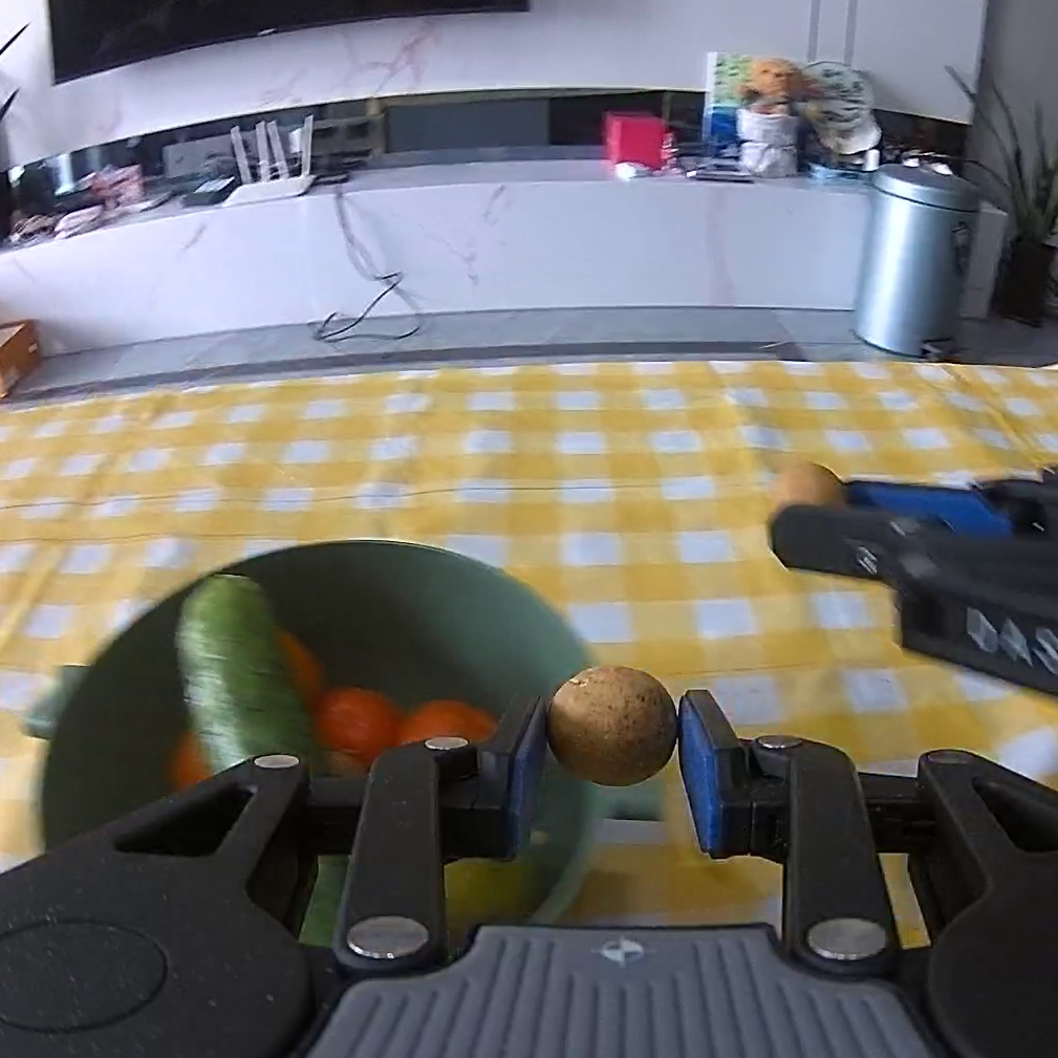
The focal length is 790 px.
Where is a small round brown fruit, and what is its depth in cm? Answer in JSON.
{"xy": [613, 715], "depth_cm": 14.1}
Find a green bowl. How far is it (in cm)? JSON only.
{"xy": [409, 621], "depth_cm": 30.9}
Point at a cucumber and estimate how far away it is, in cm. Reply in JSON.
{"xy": [240, 696], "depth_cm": 21.2}
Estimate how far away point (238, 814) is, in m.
0.09
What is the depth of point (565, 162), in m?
1.74
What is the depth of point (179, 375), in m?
1.48
